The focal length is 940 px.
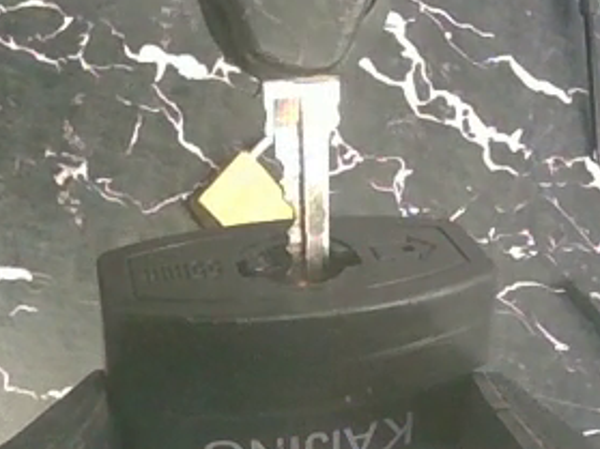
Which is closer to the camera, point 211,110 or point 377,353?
point 377,353

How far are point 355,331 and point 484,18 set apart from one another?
377 mm

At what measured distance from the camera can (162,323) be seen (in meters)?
0.122

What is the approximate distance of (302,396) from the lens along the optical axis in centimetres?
12.6

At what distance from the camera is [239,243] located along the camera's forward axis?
0.453 ft

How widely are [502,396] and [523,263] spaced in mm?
352

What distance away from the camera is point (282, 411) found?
12.6 centimetres

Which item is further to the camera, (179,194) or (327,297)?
(179,194)

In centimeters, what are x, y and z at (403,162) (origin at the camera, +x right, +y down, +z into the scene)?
(4.7, -2.8, 42.7)

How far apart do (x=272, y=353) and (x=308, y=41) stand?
0.133 ft

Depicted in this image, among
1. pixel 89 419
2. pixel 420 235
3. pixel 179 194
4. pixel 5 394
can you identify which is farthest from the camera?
pixel 179 194

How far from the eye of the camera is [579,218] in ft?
1.628

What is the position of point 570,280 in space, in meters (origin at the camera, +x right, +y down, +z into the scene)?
(0.142, 0.030, 0.486)

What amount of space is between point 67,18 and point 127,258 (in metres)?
0.229

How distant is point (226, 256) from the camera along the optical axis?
0.135 metres

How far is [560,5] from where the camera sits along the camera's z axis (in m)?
0.509

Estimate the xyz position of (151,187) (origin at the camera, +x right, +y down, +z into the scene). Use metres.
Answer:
(-0.055, -0.013, 0.352)

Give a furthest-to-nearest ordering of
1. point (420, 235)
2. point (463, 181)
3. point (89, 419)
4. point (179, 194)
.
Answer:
point (463, 181)
point (179, 194)
point (420, 235)
point (89, 419)

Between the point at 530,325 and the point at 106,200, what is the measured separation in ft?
0.751

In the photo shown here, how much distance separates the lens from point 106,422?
0.124 m

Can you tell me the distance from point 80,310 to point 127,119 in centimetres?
7.4

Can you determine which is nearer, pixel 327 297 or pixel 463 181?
pixel 327 297

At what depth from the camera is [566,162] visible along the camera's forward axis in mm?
496
